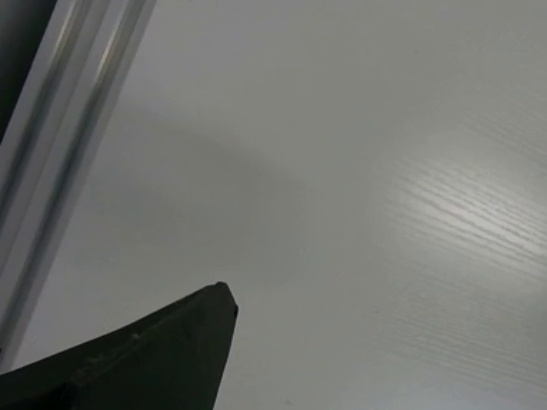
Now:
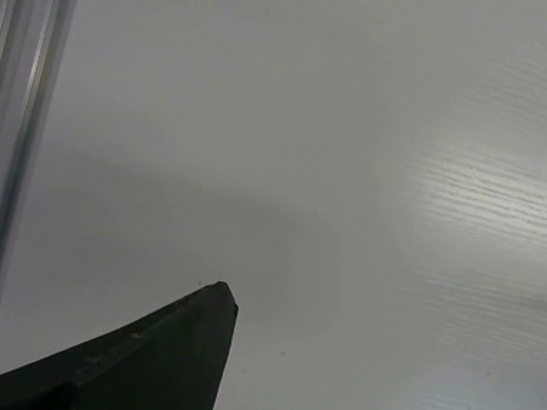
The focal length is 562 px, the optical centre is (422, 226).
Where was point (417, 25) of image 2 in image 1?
[450, 110]
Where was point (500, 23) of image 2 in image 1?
[526, 116]
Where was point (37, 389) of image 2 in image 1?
on the gripper
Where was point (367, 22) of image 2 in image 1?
[404, 102]
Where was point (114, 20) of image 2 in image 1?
[165, 76]
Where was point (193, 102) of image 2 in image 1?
[230, 160]
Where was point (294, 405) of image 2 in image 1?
out of view
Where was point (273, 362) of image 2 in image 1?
out of view
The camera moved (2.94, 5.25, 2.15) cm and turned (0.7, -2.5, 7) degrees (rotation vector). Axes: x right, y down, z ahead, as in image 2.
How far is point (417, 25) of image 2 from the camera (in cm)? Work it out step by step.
In image 1: (450, 110)
Lens distortion: small
Without the rotation = (450, 110) rotated by (-0.7, 2.5, -7) degrees = (461, 113)
Parallax in y = 113 - 25 = 88 px
Pixels from centre = 113 - 226 = -113 px
Depth = (focal length × move down - pixels from centre × move ahead) / parallax = (562 × 5.25 - (-113) × 2.15) / 88 = (2950.5 - (-242.95)) / 88 = 3193.45 / 88 = 36.3 cm
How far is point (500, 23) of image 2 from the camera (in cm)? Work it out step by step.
In image 1: (526, 116)
Lens distortion: small
Without the rotation = (526, 116) rotated by (-0.7, 2.5, -7) degrees = (537, 109)
Parallax in y = 109 - 23 = 86 px
Pixels from centre = 109 - 226 = -117 px
Depth = (focal length × move down - pixels from centre × move ahead) / parallax = (562 × 5.25 - (-117) × 2.15) / 86 = (2950.5 - (-251.55)) / 86 = 3202.05 / 86 = 37.2 cm
